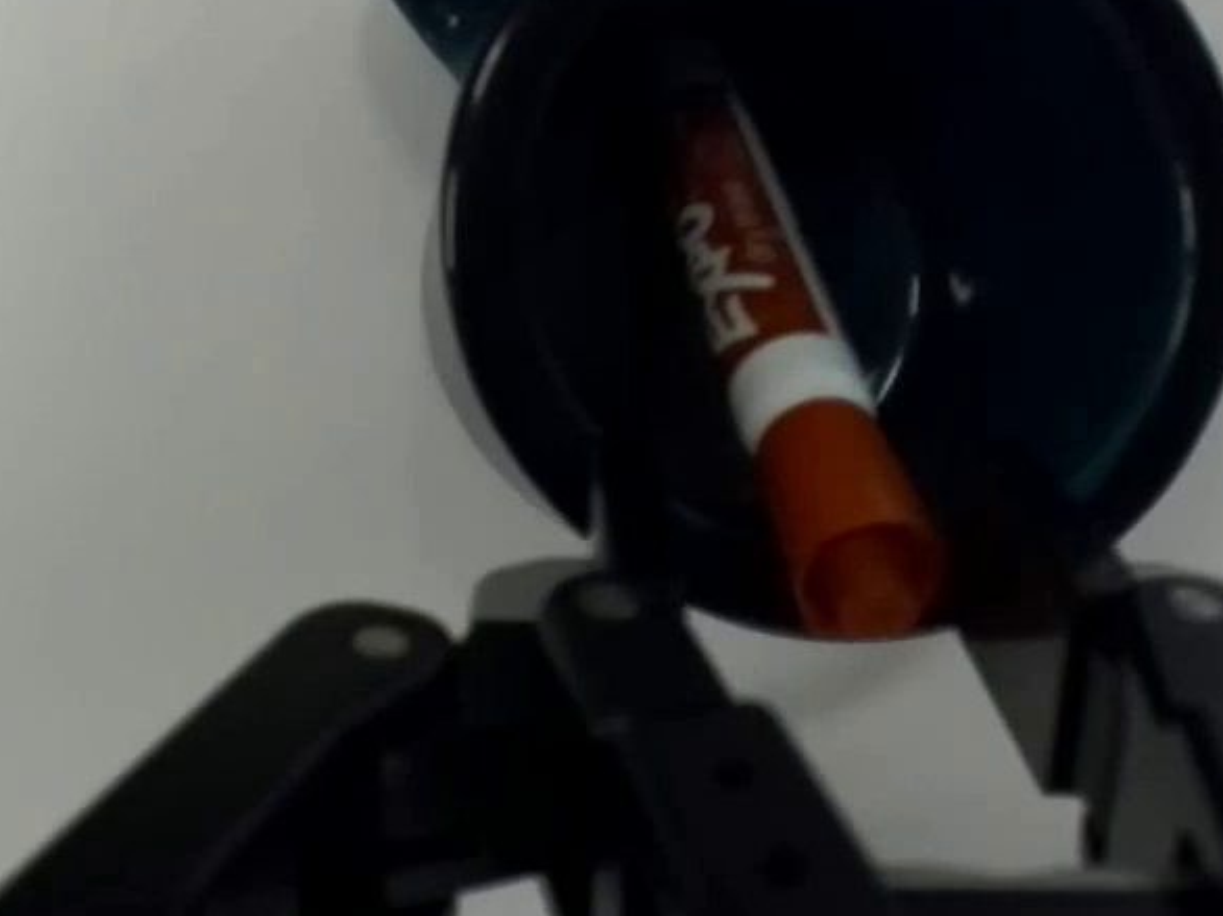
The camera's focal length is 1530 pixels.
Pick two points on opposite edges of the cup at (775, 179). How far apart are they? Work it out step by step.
Real size ≈ 10.3 cm
Endpoints: (439, 251), (1219, 84)
Apparent size = √((1219 - 439)² + (251 - 84)²) = 798 px
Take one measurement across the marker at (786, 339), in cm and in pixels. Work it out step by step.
Real size ≈ 1.6 cm
Endpoints: (719, 362), (837, 322)
Apparent size = √((837 - 719)² + (362 - 322)²) = 125 px
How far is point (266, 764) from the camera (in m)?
0.104
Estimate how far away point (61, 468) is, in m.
0.262
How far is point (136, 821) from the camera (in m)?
0.099
